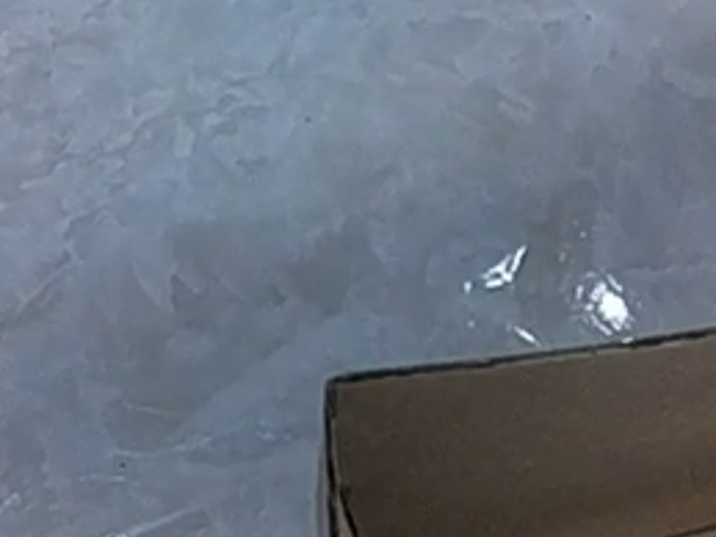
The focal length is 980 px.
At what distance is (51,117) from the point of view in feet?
1.172

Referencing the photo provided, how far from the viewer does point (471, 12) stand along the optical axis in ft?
1.287

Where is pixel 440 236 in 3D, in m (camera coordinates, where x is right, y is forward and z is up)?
(0.030, 0.347, 0.011)

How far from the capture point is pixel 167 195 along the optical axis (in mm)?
347

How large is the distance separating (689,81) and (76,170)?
24.9 centimetres

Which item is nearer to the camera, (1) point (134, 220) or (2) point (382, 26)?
(1) point (134, 220)

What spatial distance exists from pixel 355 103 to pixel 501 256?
0.268 ft

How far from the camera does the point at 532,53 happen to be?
15.17 inches

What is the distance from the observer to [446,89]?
37.4 centimetres

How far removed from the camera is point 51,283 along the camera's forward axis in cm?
32.9

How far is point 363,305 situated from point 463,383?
20.3 centimetres

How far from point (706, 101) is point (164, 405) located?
0.245 metres

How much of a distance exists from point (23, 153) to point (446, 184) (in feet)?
0.520

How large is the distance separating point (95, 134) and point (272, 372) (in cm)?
11.4

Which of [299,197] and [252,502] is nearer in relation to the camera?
[252,502]

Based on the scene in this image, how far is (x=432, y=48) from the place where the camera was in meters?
0.383

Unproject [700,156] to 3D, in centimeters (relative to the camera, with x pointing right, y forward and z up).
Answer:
(13.6, 37.0, 4.3)

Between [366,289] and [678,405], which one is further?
[366,289]

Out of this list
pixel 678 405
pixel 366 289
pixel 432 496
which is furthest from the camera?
pixel 366 289

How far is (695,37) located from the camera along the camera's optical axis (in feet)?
1.301

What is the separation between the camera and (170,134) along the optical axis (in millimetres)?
358

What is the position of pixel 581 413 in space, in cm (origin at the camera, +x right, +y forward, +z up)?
(3.6, 15.4, -2.4)

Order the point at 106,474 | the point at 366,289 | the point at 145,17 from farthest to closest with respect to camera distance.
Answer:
the point at 145,17 → the point at 366,289 → the point at 106,474
